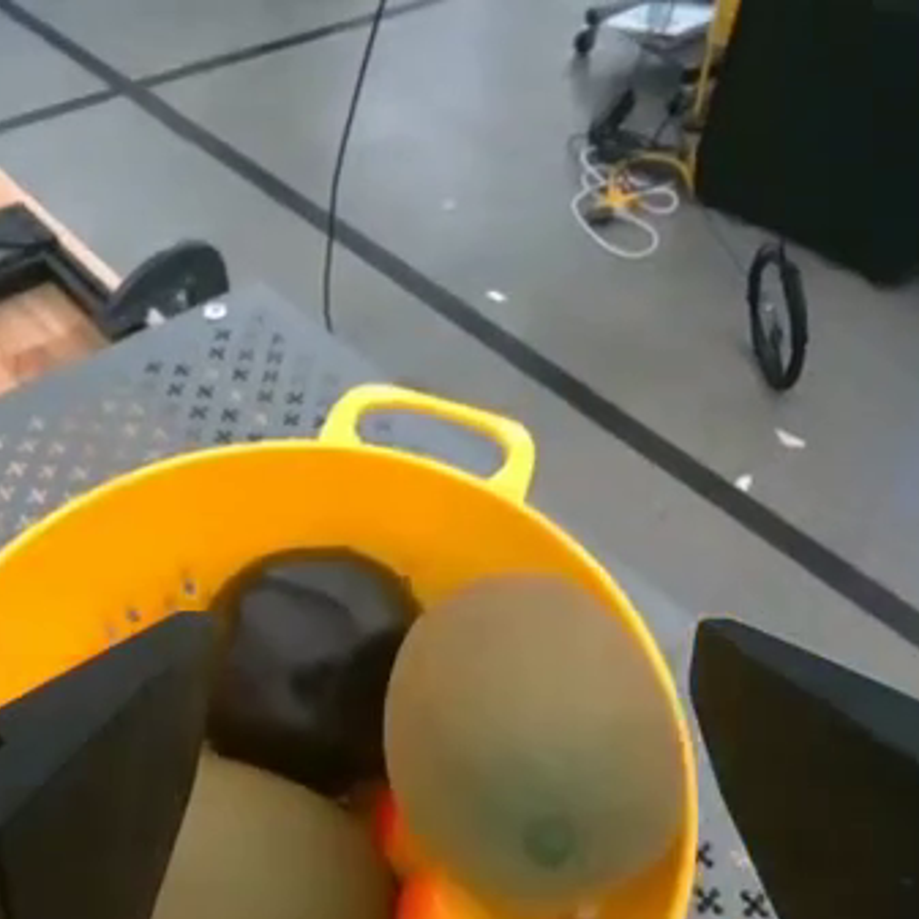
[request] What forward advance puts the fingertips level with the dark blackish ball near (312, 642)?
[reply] 7.0 cm
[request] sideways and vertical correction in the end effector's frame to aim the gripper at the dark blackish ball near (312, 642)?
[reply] left: 2.6 cm / down: 4.0 cm
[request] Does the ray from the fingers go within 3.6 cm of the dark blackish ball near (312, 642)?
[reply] no
